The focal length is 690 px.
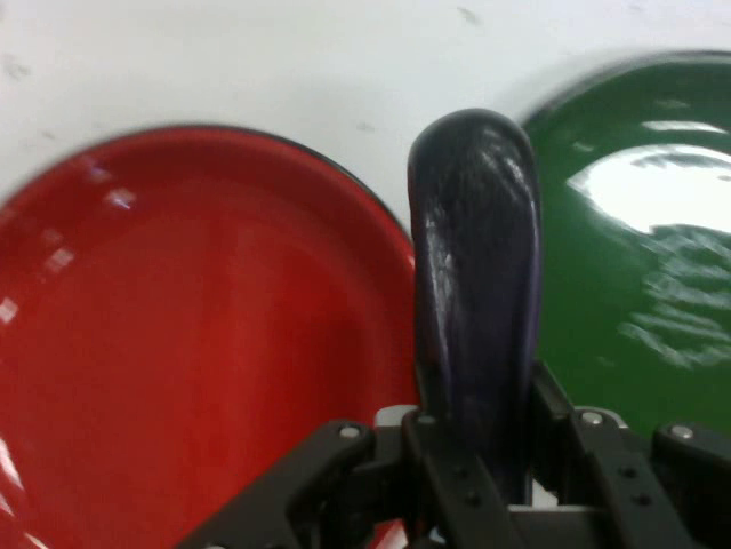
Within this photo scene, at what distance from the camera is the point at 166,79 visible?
36.3 cm

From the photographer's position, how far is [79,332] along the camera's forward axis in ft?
1.122

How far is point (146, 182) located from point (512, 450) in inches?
9.53

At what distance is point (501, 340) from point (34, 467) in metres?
0.264

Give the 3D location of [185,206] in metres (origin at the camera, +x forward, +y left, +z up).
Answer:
(0.346, 0.090, 0.034)

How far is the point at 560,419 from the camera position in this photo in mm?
144

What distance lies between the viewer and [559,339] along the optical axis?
328 millimetres

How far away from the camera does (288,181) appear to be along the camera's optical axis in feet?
1.080

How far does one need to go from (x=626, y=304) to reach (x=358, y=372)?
13.2 centimetres

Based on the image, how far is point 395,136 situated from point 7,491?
0.831 ft

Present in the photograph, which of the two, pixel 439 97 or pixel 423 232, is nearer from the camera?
pixel 423 232

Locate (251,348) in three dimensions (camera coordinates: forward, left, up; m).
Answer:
(0.338, 0.056, -0.037)

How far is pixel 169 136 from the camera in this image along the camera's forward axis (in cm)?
32.2

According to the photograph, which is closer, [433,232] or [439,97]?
[433,232]

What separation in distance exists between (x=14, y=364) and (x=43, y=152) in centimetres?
10.8

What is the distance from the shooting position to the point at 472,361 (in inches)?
6.49

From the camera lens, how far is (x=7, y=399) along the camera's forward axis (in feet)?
1.106

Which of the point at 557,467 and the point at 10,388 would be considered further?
the point at 10,388

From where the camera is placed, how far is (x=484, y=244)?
16.3 cm

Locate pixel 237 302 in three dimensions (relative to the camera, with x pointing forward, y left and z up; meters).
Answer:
(0.342, 0.064, -0.014)

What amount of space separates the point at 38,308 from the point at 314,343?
13.7cm
